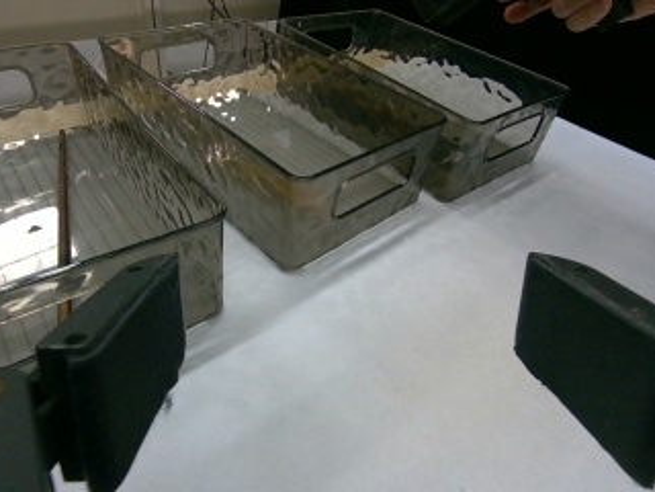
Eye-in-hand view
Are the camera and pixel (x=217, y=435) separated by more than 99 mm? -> Yes.
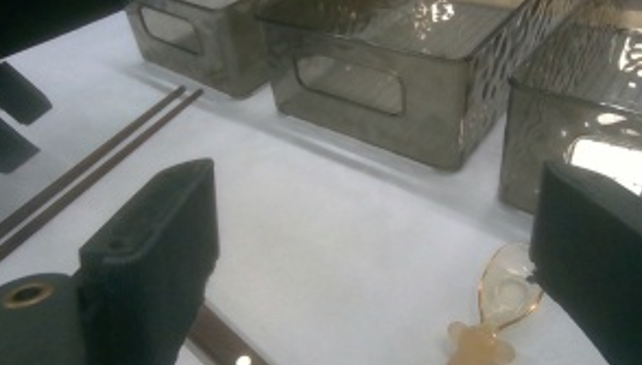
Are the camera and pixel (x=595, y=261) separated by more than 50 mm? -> Yes.
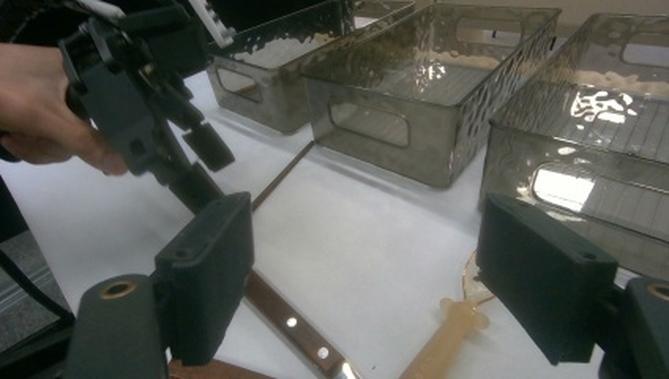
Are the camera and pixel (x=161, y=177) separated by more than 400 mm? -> No.
